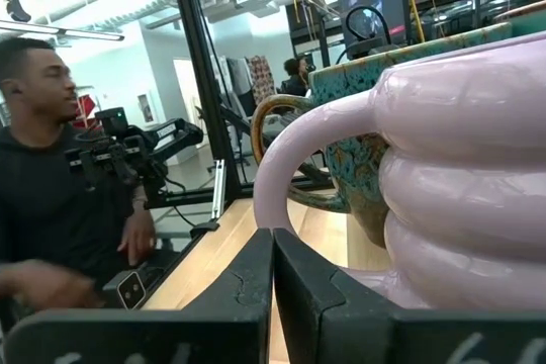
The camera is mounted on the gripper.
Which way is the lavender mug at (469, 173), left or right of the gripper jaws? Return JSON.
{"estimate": "right"}
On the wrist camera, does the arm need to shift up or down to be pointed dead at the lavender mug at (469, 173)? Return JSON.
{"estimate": "up"}
